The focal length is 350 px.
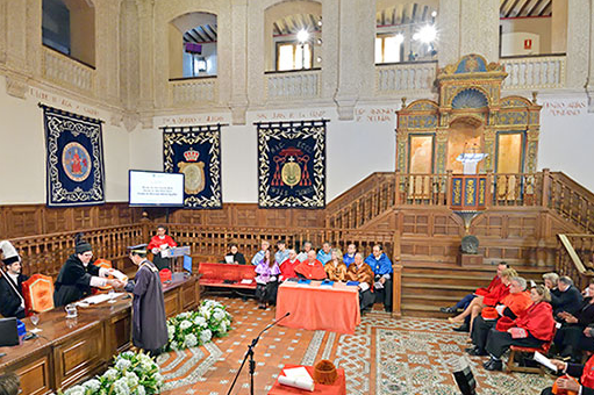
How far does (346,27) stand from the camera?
9.95 m

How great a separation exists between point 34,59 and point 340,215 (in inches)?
315

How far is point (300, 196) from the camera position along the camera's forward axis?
10.4 metres

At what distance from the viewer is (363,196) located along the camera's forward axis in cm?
917

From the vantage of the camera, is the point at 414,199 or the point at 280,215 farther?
the point at 280,215

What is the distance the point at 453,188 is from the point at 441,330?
365cm

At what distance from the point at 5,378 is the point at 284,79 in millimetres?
9670

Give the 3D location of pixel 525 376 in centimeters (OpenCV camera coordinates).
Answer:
(296, 233, 448)

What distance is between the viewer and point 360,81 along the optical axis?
9994 millimetres

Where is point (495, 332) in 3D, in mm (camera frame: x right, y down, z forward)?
(2707, 1850, 4750)

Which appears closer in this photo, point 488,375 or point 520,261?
point 488,375

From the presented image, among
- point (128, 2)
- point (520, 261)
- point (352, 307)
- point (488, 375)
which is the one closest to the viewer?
point (488, 375)

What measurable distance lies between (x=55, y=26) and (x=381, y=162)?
10.4 metres

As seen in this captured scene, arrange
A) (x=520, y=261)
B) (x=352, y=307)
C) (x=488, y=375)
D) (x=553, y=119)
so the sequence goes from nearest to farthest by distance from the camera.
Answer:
(x=488, y=375), (x=352, y=307), (x=520, y=261), (x=553, y=119)

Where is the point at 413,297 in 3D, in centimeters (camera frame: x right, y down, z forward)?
(237, 206, 712)

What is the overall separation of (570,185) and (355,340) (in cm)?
676

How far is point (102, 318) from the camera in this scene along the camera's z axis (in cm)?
420

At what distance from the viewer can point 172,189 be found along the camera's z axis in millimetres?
10144

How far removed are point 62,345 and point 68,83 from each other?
769cm

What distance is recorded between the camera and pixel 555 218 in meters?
7.94

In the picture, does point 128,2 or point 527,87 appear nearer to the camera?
point 527,87

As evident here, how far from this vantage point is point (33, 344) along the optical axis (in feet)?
11.2

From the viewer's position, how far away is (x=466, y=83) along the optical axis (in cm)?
922
